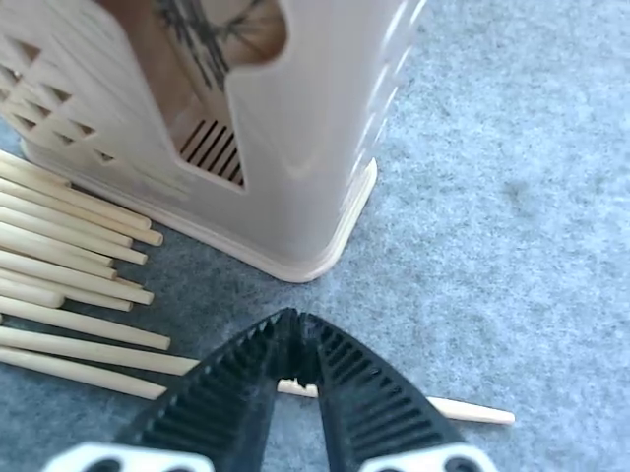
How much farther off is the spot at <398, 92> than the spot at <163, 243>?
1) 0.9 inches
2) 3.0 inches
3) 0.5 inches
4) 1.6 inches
4
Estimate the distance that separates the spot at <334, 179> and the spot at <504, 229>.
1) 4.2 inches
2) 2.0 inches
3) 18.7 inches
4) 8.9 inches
1
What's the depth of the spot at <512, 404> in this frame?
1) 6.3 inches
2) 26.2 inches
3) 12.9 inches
1
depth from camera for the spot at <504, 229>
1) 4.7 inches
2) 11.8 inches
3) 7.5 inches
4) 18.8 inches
3
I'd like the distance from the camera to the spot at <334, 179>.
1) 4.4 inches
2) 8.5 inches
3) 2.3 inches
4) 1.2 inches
1
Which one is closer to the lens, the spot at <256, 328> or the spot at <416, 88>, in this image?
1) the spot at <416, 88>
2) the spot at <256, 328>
2
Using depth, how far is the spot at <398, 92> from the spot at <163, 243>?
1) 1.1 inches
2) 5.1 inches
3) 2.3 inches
2
